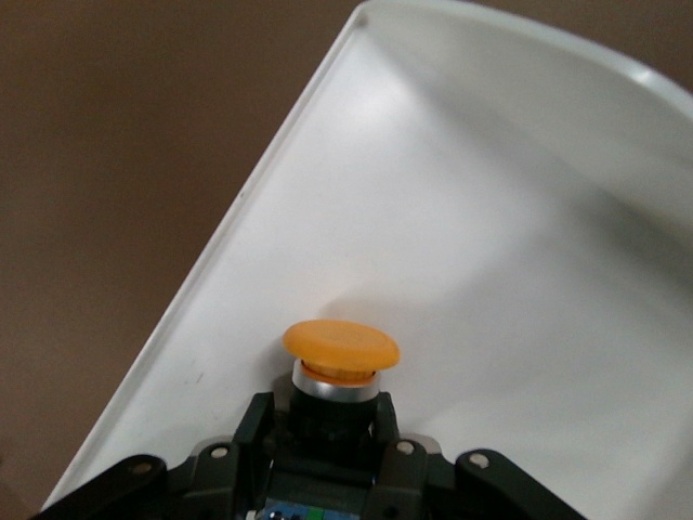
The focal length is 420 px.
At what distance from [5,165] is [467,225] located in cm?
18.7

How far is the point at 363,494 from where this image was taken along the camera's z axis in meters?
0.13

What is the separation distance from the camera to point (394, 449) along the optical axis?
0.381ft

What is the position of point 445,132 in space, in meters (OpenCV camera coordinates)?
(0.036, -0.049, 0.158)

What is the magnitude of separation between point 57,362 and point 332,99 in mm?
157

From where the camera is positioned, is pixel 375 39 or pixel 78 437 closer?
pixel 375 39

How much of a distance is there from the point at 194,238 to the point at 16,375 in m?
0.10

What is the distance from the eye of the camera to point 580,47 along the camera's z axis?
0.514 ft

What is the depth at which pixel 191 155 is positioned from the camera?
0.17m

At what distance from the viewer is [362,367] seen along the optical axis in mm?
128

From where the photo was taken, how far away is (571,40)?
158 mm

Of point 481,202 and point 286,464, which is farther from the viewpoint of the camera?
point 481,202

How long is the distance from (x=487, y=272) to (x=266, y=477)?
0.11m

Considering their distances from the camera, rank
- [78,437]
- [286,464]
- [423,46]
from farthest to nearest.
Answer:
[78,437]
[423,46]
[286,464]

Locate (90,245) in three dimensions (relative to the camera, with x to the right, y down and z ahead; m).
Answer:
(-0.107, -0.007, 0.172)

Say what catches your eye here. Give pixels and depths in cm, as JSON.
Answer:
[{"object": "drawer floor", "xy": [487, 272], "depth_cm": 16.4}, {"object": "button", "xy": [340, 353], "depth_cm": 13.0}]

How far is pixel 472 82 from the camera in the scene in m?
0.15

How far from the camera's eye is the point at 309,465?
0.425ft
